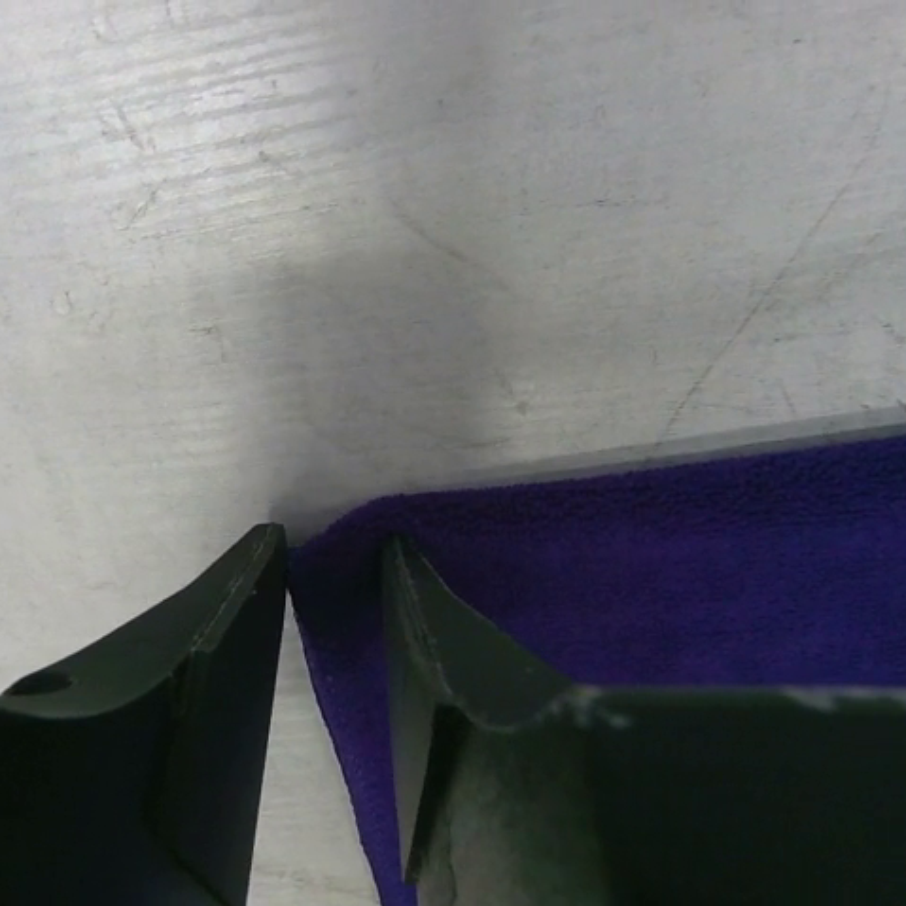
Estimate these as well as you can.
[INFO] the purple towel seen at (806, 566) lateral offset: right 0.093m
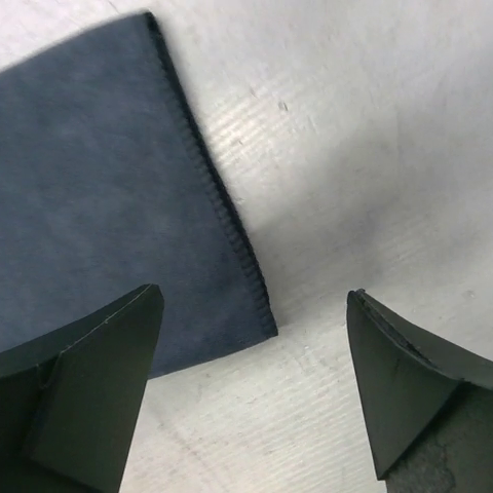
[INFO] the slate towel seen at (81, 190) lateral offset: left 0.094m
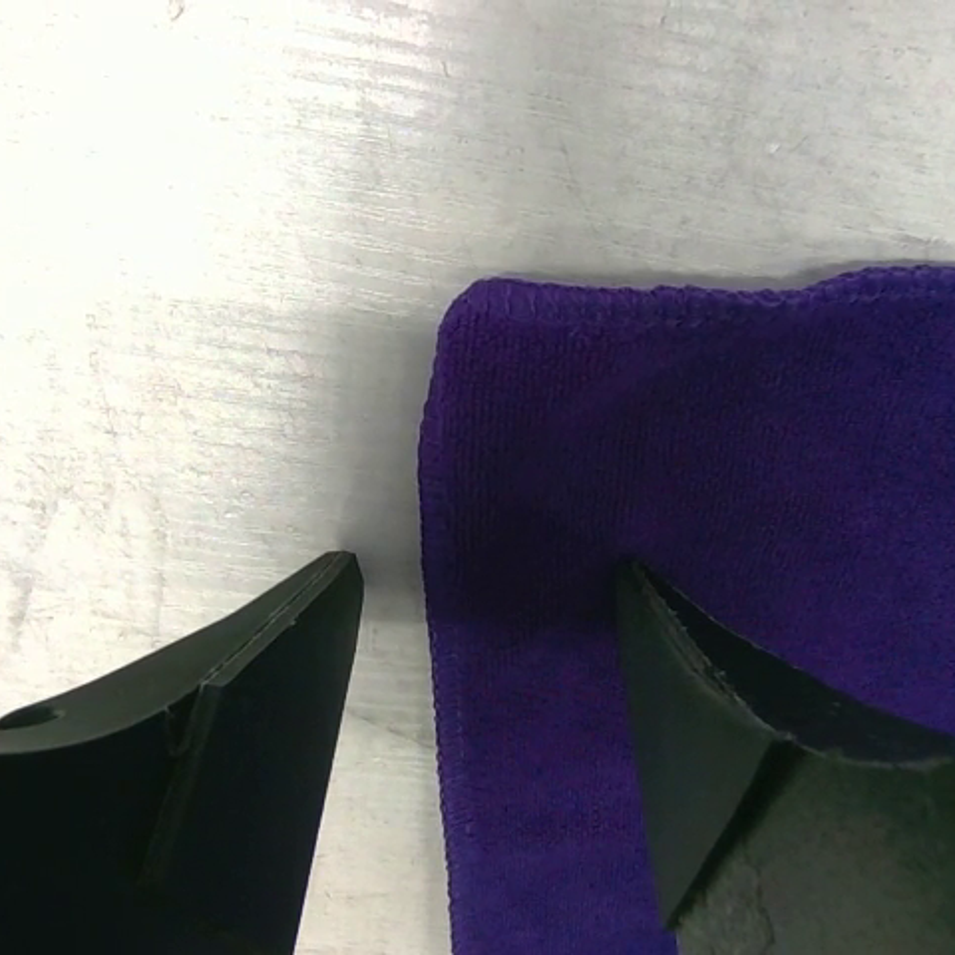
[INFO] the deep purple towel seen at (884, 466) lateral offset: right 0.072m
